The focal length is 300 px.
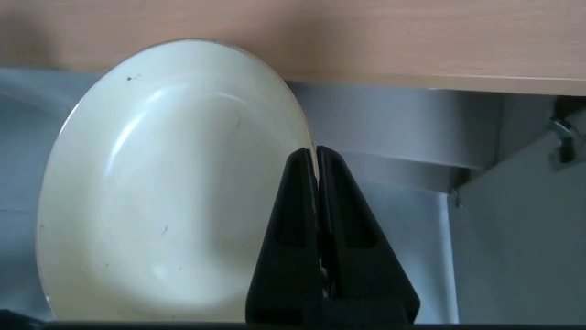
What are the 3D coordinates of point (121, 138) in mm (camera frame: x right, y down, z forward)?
(-103, -16, 180)

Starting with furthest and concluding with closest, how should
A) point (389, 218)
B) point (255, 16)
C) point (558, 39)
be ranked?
1. point (389, 218)
2. point (255, 16)
3. point (558, 39)

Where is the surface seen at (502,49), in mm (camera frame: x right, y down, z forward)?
(127, -70, 183)

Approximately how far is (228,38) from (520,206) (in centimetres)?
36.3

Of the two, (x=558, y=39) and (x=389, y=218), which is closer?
(x=558, y=39)

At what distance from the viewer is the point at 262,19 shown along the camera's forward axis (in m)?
0.243

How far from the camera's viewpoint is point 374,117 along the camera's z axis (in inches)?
22.32

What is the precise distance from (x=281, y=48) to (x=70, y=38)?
24.1cm

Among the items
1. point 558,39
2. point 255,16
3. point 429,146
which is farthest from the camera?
point 429,146

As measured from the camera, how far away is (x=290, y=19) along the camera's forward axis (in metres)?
0.235

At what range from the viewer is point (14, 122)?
531 mm

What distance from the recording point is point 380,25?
0.212 m

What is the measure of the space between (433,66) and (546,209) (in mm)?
211

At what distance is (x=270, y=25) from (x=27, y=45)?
0.288 m

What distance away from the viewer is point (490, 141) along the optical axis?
1.611 feet

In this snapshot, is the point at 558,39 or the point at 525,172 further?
the point at 525,172

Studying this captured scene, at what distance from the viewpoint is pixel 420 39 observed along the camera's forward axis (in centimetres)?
20.0

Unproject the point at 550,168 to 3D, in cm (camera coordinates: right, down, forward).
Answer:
(24.6, 0.3, 28.8)

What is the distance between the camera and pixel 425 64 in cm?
19.4

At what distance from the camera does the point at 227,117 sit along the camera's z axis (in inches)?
6.60

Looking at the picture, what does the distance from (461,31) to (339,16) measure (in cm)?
8.4

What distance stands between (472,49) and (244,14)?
173mm

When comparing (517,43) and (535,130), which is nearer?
(517,43)
